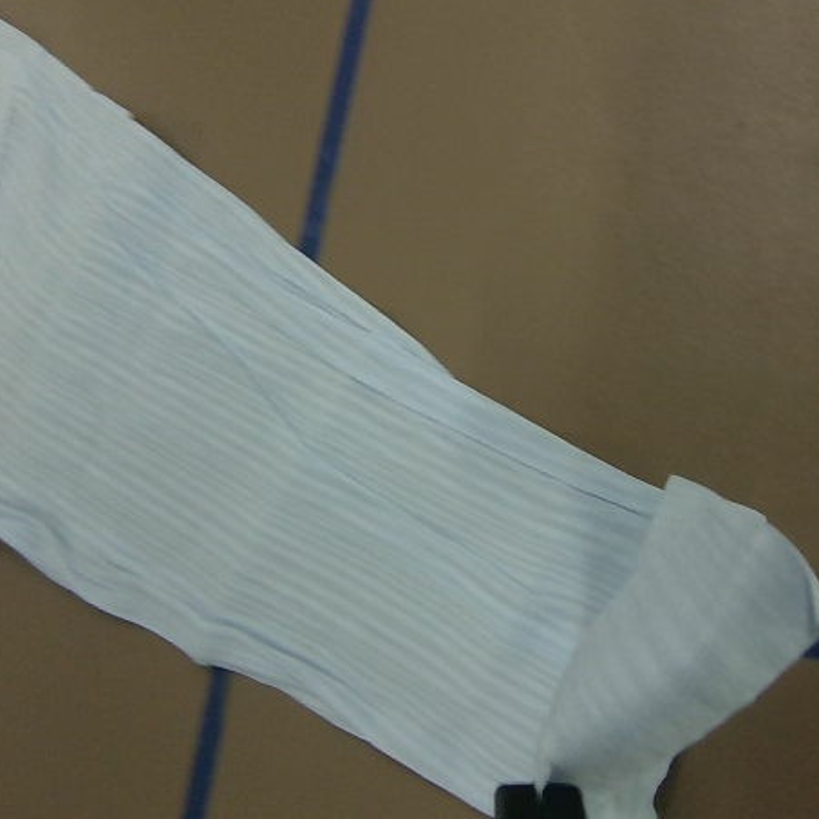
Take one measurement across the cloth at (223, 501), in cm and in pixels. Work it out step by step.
Physical size ≈ 15.0 cm
Edge pixels: (143, 624), (356, 297)
Size in the image = √((356 − 143)² + (624 − 297)²) = 390 px
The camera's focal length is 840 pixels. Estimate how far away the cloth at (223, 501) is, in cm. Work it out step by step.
Depth = focal length × physical size / size in the image = 840 × 15.0 / 390 = 32.3 cm
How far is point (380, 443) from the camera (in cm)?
30.7
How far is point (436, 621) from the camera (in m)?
0.285
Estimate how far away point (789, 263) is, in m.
0.279
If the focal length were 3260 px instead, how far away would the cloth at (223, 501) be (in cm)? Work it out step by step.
Depth = focal length × physical size / size in the image = 3260 × 15.0 / 390 = 125.4 cm
